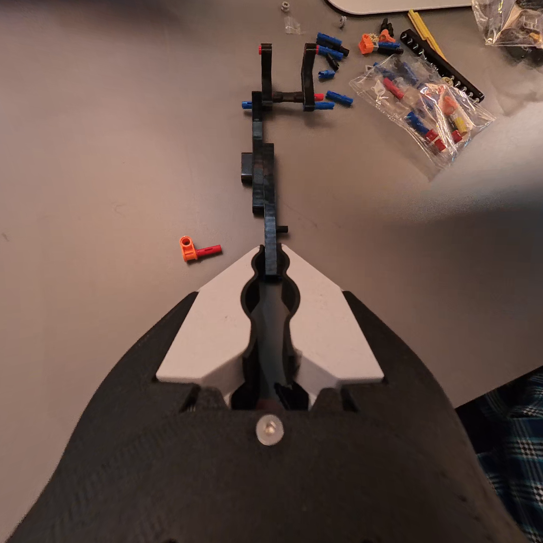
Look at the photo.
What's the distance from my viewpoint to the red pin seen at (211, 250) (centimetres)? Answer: The red pin seen at (211, 250) sits about 14.6 centimetres away.
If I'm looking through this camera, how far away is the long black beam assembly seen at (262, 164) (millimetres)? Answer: Approximately 160 millimetres.
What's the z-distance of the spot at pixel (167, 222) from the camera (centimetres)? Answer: 15.2 centimetres.
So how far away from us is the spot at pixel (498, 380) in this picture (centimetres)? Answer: Depth: 15.3 centimetres.
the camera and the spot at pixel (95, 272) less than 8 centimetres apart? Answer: No
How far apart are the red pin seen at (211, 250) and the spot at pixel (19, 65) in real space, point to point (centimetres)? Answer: I get 20.2 centimetres.
